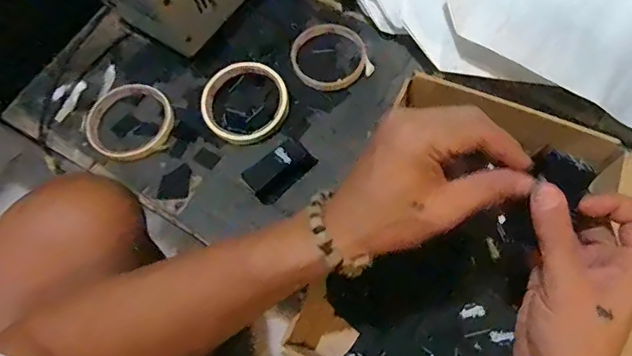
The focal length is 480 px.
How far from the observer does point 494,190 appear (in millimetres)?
292

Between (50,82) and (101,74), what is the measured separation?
53 mm

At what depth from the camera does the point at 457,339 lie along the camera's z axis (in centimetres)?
41.1

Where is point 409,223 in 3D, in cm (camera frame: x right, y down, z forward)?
(5.8, 2.8, 29.2)

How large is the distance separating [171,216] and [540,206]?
0.350 metres

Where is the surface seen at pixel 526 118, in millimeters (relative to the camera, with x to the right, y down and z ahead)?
(193, -54, 419)

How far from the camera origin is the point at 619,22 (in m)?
0.424

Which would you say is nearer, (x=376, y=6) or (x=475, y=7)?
(x=475, y=7)

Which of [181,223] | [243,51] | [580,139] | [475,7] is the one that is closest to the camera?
[580,139]

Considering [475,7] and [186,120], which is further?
[186,120]

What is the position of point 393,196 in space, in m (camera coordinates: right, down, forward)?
(0.047, 0.011, 0.283)

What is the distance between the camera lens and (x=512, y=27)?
1.452 ft

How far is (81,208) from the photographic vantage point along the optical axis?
0.457 m

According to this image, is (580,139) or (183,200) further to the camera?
(183,200)

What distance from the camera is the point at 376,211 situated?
290 mm

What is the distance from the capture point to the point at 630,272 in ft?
0.861

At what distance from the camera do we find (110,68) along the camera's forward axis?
1.909 ft

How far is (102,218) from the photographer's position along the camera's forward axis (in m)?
0.465

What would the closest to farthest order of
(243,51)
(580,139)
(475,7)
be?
1. (580,139)
2. (475,7)
3. (243,51)

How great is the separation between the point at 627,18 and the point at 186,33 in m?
0.447

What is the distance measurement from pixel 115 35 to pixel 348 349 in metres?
0.430

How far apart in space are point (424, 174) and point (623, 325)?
0.140 m

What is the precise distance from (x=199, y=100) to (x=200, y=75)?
0.105ft
